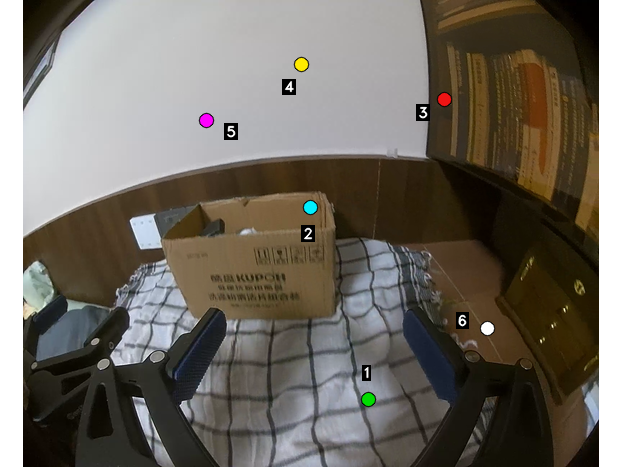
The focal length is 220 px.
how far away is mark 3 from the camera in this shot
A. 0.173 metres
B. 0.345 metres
B
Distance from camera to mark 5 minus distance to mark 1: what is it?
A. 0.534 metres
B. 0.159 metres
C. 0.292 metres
B
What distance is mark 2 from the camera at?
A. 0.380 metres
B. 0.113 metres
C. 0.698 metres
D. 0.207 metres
A
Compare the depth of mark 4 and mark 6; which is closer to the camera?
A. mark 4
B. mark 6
B
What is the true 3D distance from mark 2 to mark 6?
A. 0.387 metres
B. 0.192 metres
A
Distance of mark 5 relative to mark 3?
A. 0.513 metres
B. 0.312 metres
A
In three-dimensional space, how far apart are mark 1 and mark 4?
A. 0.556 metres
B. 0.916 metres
A
